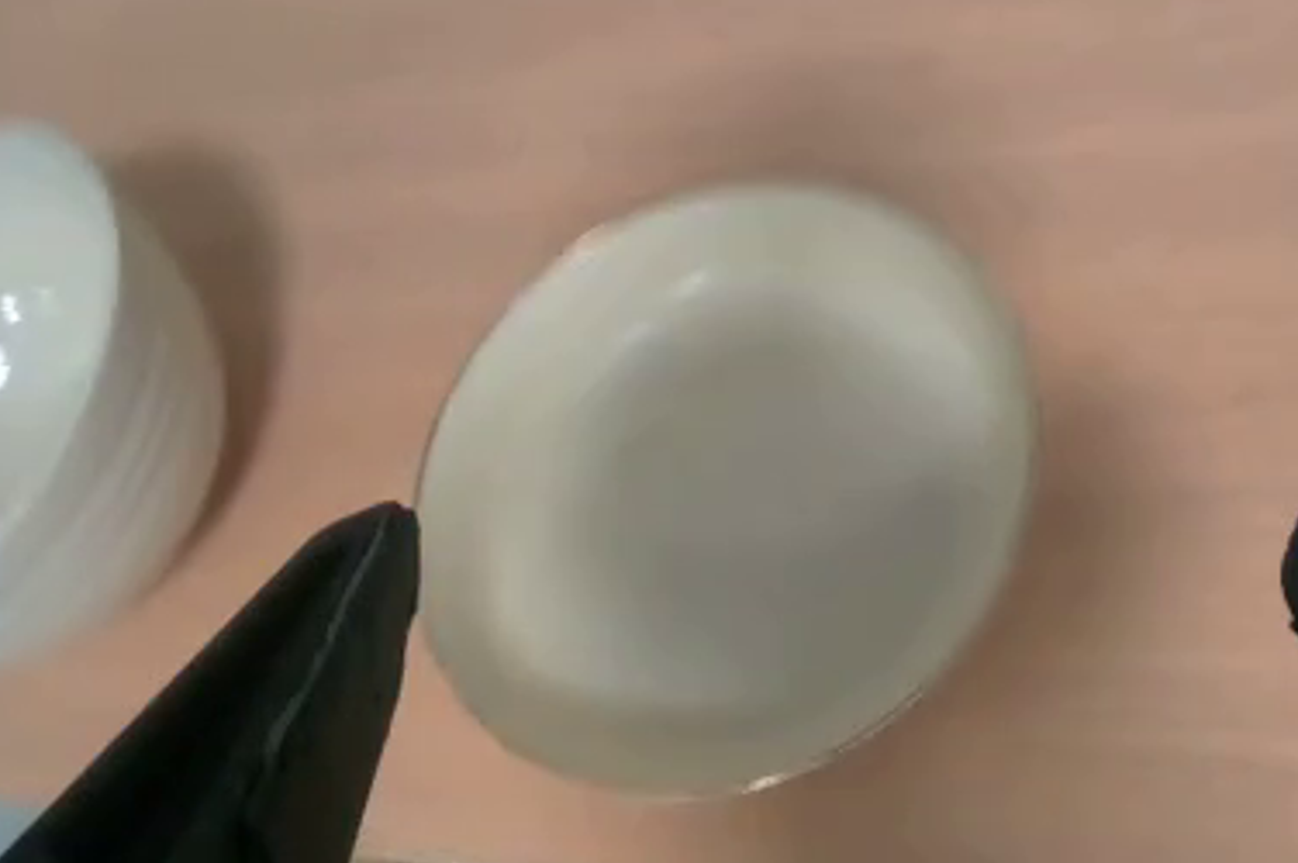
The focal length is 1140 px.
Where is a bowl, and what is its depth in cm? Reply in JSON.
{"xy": [733, 453], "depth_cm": 27.8}
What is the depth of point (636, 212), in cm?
29.0
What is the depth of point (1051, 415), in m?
0.258
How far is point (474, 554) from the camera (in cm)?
27.4
